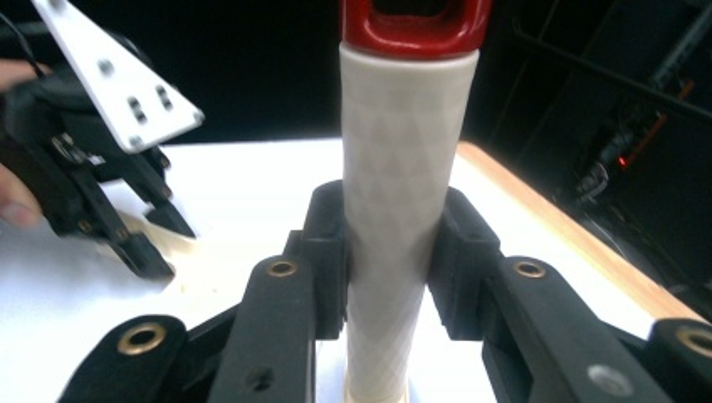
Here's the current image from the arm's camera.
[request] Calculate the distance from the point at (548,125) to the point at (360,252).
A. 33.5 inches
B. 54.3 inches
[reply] B
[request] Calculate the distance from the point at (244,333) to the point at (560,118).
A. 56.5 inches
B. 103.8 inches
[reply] A
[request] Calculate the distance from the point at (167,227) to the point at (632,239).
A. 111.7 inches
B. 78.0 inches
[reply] B
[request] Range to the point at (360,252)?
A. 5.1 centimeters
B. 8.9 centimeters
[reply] B
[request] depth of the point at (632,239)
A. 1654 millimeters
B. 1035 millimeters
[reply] A
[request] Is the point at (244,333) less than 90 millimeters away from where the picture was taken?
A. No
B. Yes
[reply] B
